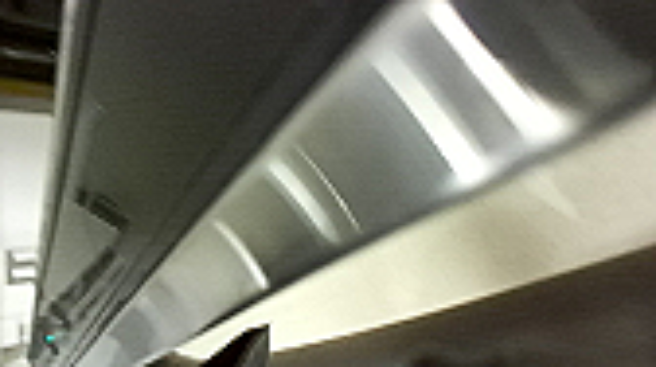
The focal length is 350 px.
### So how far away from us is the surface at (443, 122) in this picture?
About 3.9 inches.

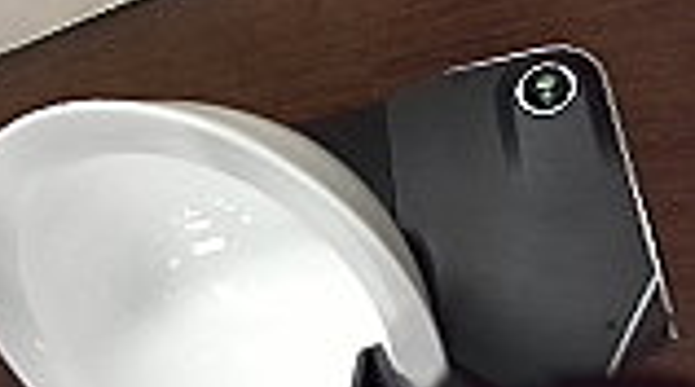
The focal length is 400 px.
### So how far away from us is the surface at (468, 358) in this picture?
About 15.5 inches.

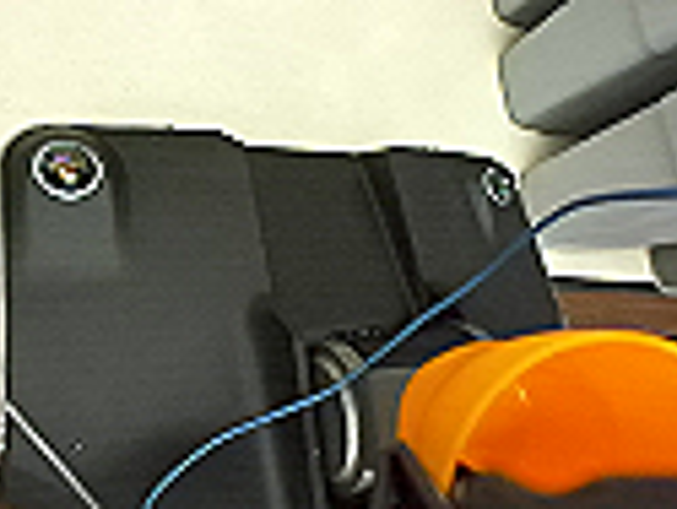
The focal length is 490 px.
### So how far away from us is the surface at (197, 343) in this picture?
About 16.6 inches.

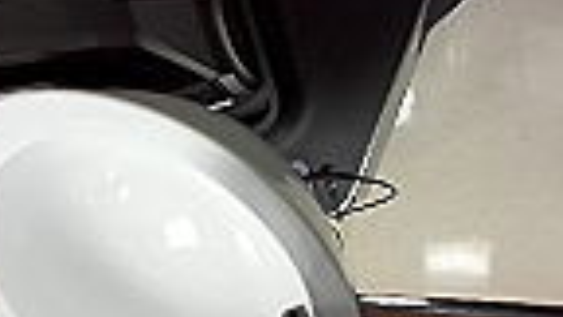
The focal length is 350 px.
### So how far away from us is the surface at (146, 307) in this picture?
About 6.7 inches.

